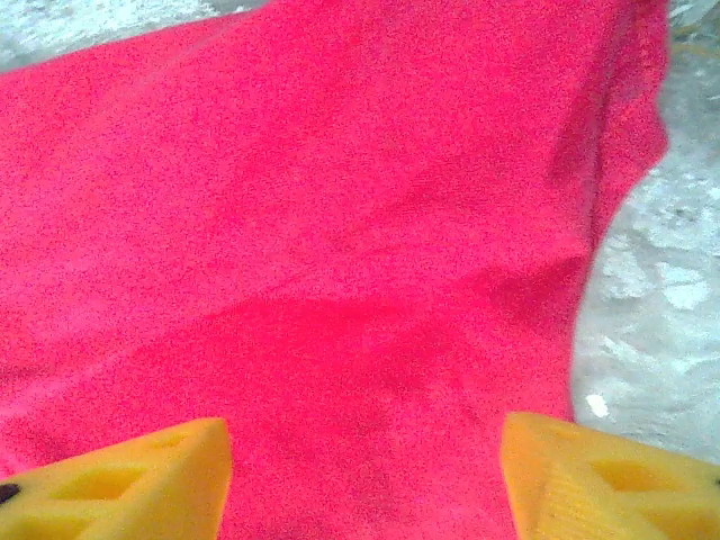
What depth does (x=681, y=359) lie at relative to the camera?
13.4 cm

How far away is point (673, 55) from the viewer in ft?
0.390

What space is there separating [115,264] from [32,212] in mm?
34

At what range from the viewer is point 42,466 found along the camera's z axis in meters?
0.167

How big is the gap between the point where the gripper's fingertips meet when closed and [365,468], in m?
0.068

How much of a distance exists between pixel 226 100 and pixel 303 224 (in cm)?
4.5

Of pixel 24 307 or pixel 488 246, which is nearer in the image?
pixel 488 246

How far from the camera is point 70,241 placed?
0.492 ft

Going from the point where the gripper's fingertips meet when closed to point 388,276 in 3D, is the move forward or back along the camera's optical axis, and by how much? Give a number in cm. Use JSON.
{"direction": "forward", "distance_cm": 4.5}

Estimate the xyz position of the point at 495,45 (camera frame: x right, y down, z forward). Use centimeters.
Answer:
(3.8, -6.4, 12.3)

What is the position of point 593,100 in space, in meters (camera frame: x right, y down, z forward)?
(0.065, -0.048, 0.122)

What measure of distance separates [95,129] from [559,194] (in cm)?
14.9

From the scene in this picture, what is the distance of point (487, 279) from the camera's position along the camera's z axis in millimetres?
133

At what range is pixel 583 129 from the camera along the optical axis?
12.4 cm

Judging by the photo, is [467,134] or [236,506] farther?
[236,506]

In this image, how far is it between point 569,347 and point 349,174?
0.087m

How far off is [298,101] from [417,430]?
0.113m

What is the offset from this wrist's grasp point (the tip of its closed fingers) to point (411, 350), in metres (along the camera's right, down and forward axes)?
(0.015, -0.010, 0.047)

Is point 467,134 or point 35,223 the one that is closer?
point 467,134

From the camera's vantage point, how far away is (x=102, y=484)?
7.2 centimetres

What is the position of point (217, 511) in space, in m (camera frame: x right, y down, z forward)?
(-0.029, 0.049, 0.088)

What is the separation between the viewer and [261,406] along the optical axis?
15.2 centimetres

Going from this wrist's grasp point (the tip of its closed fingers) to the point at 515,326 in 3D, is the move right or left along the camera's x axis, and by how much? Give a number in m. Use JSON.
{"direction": "right", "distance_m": 0.047}

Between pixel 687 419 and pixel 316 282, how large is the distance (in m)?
0.125

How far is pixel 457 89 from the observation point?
5.01 inches
